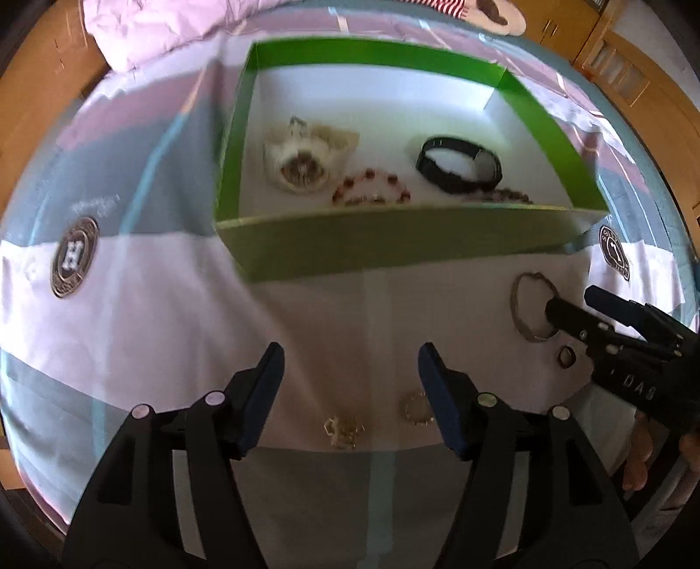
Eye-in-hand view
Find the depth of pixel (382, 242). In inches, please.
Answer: 5.3
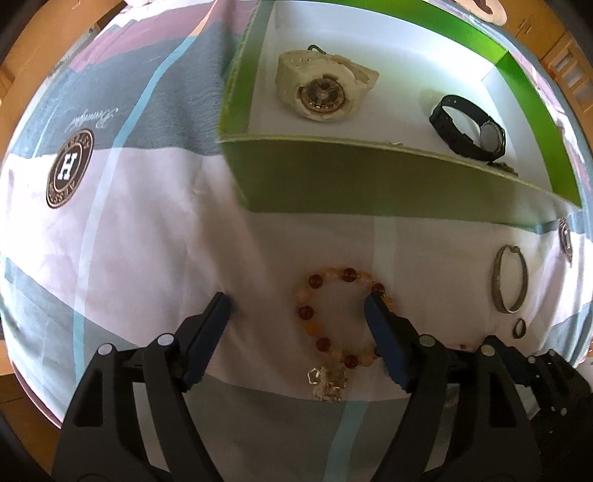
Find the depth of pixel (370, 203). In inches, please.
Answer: 4.1
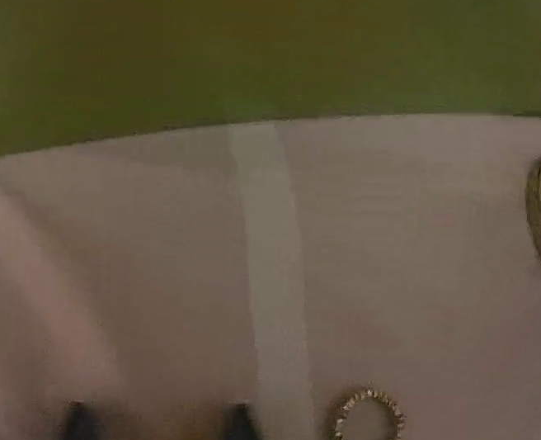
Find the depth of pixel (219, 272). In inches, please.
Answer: 5.2
